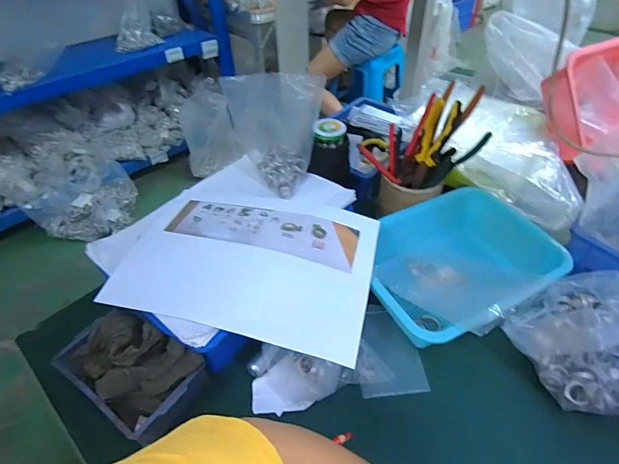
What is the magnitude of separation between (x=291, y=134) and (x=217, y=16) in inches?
57.83

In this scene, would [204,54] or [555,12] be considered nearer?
[555,12]

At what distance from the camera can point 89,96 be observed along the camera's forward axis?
1674mm

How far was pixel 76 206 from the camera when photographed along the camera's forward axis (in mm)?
1617

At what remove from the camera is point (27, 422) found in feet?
3.675

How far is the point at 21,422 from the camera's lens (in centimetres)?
111.4

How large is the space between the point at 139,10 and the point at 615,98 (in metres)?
1.666

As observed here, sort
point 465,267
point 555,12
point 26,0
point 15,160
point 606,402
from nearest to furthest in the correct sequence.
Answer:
1. point 606,402
2. point 465,267
3. point 555,12
4. point 26,0
5. point 15,160

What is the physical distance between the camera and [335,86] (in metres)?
1.999

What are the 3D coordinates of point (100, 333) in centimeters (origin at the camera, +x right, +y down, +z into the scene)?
(-23.4, 11.3, 44.3)

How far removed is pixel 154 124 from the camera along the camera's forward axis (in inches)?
72.34

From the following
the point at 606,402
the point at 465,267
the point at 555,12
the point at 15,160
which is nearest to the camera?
the point at 606,402

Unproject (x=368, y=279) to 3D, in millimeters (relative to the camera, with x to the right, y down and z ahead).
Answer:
(72, 58, 464)

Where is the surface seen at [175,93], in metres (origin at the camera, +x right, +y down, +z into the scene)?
(-0.637, -0.663, 1.818)

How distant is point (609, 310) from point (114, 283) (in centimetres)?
53.2

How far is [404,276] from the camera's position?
547mm

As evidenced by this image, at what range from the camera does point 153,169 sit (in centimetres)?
184.4

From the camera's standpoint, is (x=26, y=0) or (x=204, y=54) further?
(x=204, y=54)

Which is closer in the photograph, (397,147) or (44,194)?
(397,147)

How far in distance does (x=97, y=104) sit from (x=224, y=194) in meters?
1.492

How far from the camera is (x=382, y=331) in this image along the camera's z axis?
0.496 metres

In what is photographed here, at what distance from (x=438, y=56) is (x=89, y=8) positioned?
1.831 meters

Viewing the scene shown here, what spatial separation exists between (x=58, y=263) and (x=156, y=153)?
63.3 cm
